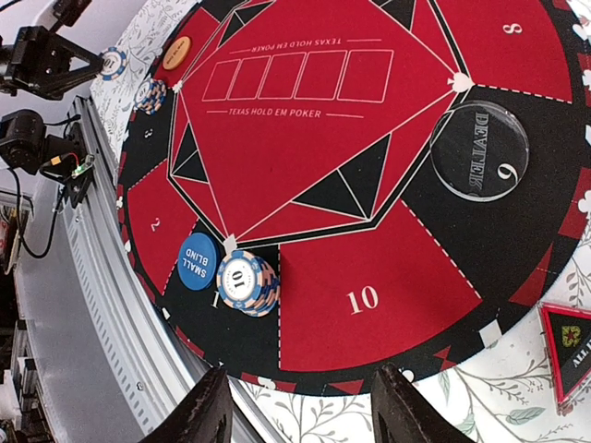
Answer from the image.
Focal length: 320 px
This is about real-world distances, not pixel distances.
[request] how far apart pixel <180, 319> and pixel <238, 394>
Reply in plain English.
[reply] A string stretched from pixel <180, 319> to pixel <238, 394> would measure 8.5 centimeters.
[request] In three-dimensional space, how far apart are pixel <416, 131> and pixel <465, 208>? Reply in plain English.
[reply] As the crow flies, pixel <416, 131> to pixel <465, 208> is 5.7 centimeters.
[request] Which one is less deep in the scene, pixel <500, 296> or pixel <142, 107>? Reply in plain English.
[reply] Of the two, pixel <500, 296> and pixel <142, 107>, the one nearest the camera is pixel <500, 296>.
